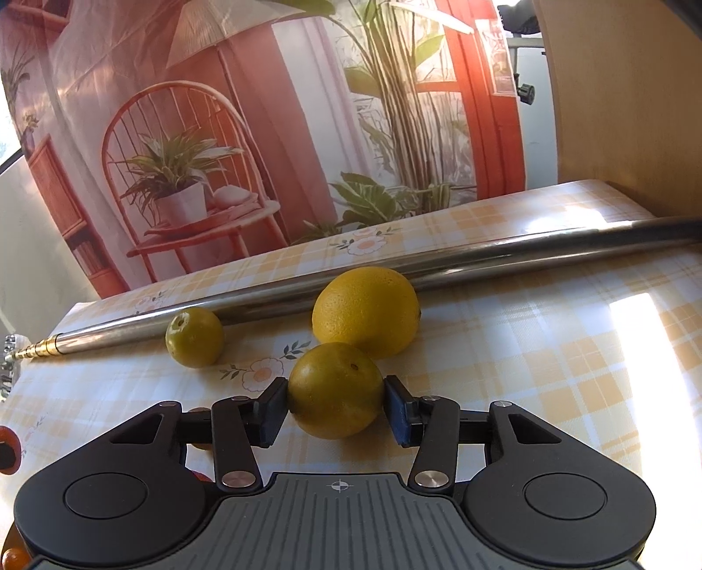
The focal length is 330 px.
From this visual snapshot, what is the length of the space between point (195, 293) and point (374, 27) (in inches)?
19.62

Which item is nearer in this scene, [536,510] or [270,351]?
[536,510]

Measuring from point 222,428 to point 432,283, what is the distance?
6.96 inches

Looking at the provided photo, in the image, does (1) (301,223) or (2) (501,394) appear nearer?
(2) (501,394)

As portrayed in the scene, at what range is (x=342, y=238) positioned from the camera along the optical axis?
1.155ft

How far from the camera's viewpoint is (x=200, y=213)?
2.190 ft

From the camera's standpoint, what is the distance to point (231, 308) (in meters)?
0.25

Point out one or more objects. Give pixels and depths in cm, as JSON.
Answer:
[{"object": "metal pole", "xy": [483, 258], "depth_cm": 20.8}, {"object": "yellow-green fruit", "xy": [335, 390], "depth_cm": 11.9}, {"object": "big lemon", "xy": [366, 311], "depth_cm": 16.6}, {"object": "green fruit", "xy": [194, 336], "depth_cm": 21.8}]

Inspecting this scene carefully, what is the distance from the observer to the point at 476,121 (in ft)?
1.53

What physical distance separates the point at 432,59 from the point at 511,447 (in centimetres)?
57.8

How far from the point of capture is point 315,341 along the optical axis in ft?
0.74

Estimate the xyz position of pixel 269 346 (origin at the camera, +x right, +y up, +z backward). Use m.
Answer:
(-0.049, -0.029, -0.235)

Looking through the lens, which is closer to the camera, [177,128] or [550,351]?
[550,351]

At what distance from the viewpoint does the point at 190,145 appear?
566mm

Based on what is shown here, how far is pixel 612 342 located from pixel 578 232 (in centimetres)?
9.0

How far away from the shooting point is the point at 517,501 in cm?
4.6

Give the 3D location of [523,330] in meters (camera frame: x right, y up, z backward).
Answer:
(0.113, -0.015, -0.175)

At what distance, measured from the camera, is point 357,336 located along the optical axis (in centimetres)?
16.8
